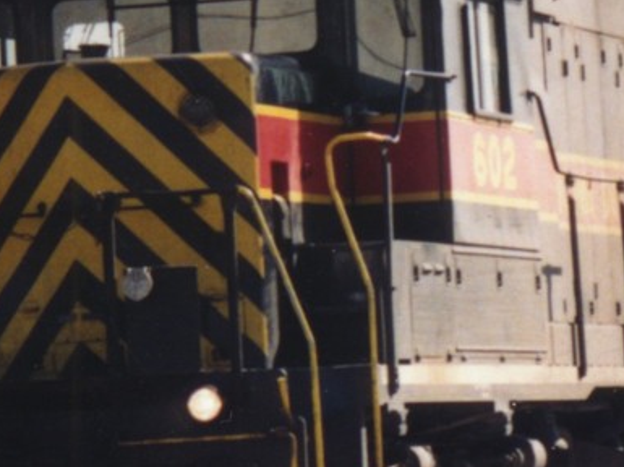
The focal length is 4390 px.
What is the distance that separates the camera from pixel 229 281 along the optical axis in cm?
1919

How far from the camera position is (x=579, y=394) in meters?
23.7

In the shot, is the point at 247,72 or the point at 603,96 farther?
the point at 603,96

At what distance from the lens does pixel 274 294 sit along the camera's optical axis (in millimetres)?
20129

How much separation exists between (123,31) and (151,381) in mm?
2308

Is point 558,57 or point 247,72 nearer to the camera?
point 247,72

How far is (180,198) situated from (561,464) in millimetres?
5204

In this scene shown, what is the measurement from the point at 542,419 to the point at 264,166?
12.5 feet

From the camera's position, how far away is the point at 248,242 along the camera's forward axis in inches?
794

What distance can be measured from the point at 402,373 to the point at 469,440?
2.44 metres

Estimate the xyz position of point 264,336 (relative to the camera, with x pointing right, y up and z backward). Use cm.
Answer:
(-21, -47, -2000)

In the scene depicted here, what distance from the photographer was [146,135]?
20.6 metres

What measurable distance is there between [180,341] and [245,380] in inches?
25.4

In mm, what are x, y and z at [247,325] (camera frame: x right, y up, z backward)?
(-297, -419, -20100)

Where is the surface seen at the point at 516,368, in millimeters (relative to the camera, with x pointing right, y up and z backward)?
(1039, -689, -22345)

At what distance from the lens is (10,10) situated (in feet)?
70.8

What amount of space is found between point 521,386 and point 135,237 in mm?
2674

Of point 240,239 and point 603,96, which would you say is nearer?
point 240,239

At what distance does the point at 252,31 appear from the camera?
21.1 meters

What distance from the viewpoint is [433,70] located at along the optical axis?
21.1 m

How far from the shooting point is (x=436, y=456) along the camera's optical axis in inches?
868
